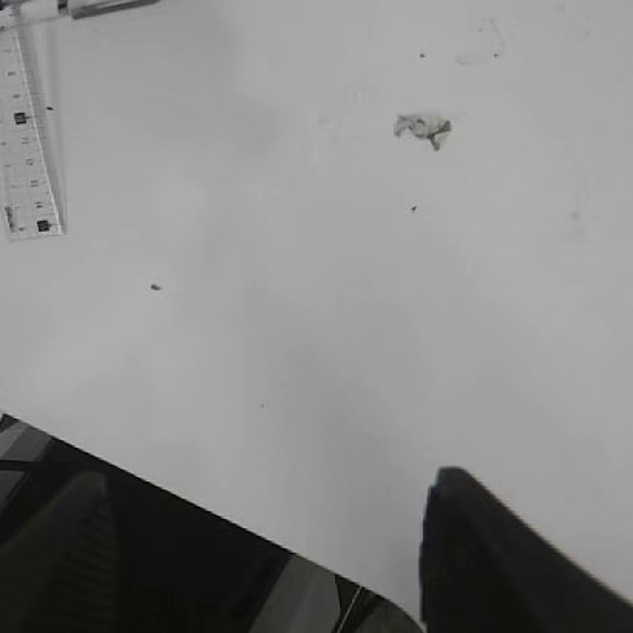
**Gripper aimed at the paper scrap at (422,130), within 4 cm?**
no

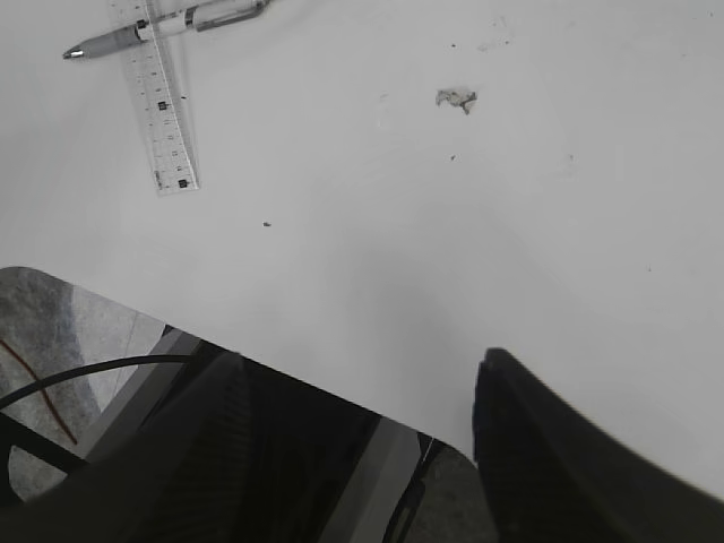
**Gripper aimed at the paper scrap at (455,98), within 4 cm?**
no

